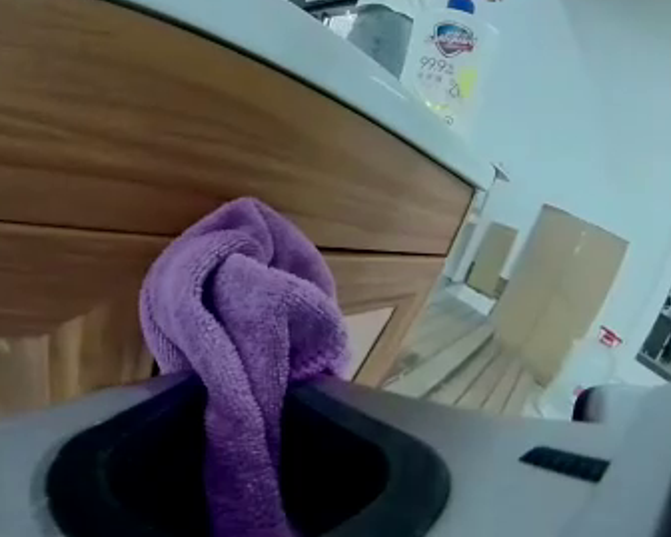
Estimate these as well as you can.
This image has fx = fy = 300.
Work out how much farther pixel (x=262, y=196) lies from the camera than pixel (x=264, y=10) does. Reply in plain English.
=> Estimated 3.9 cm.
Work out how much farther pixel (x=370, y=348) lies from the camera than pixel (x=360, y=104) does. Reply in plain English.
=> Estimated 18.0 cm.
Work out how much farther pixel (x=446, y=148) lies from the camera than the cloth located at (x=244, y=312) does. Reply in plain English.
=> Estimated 11.8 cm.
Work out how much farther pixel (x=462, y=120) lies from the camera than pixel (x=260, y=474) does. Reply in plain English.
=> Estimated 19.4 cm.
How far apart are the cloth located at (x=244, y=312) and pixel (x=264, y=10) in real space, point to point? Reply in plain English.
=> 10.2 cm or so.
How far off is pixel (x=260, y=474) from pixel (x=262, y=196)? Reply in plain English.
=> They're about 10.1 cm apart.
